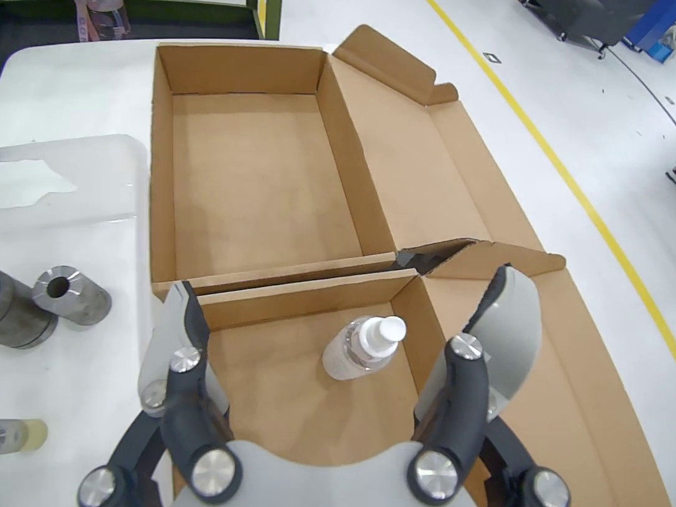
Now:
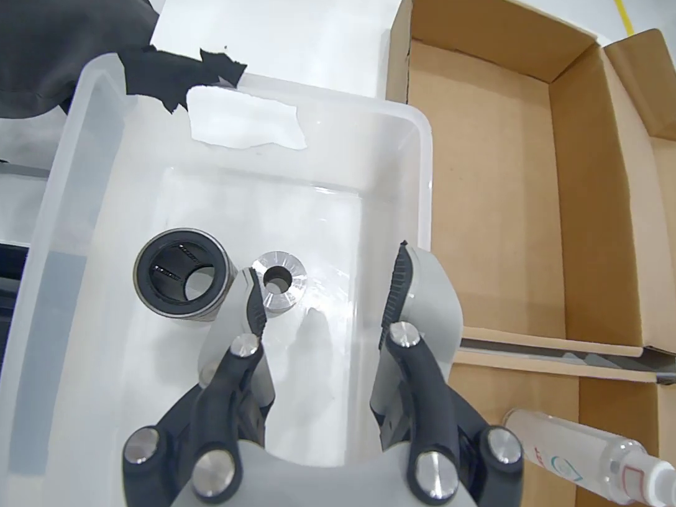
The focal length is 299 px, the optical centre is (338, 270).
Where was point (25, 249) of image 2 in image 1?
out of view
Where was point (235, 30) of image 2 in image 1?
[40, 127]
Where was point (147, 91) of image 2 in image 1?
out of view
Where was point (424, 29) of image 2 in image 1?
[191, 85]
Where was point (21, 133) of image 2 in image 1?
out of view
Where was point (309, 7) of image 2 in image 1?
[101, 94]
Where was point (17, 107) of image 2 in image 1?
out of view
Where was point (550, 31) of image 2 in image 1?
[285, 56]
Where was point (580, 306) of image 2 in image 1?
[366, 243]
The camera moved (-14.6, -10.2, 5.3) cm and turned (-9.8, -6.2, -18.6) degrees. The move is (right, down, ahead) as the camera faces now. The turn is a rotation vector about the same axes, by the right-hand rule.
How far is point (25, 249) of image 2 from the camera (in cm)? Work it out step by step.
Match in image 1: out of view, so can't triangulate
Estimated depth ~ 40.7 cm
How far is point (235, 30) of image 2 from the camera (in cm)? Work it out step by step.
Match in image 1: (40, 127)
Lens distortion: too large to triangulate
Estimated depth ~ 28.1 cm
